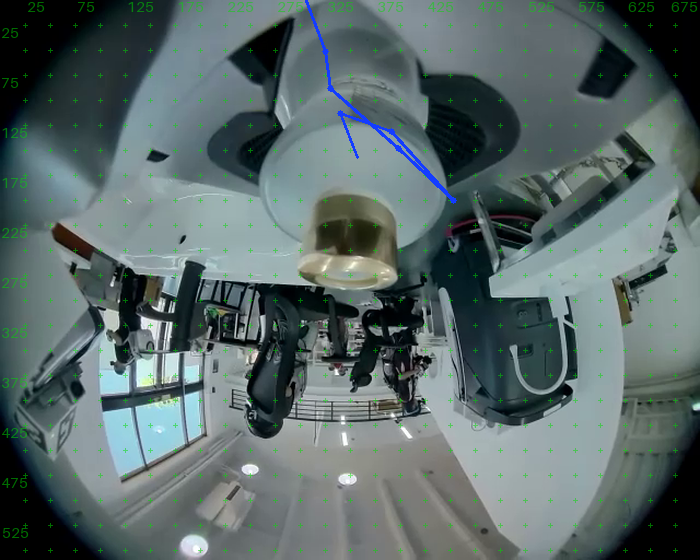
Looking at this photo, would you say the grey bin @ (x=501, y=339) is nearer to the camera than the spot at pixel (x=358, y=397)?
yes
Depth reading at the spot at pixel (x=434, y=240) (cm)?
96.0 centimeters
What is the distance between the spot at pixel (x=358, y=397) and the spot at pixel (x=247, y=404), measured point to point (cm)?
518.2 centimeters
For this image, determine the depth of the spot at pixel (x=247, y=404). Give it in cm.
66.5 centimeters
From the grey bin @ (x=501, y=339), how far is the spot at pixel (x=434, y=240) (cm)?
66.9 centimeters
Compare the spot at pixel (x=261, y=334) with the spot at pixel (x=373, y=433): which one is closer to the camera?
the spot at pixel (x=261, y=334)
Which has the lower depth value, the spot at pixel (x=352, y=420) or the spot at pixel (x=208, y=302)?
the spot at pixel (x=208, y=302)
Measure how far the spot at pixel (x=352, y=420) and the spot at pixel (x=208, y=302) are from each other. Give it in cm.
576.2 centimeters
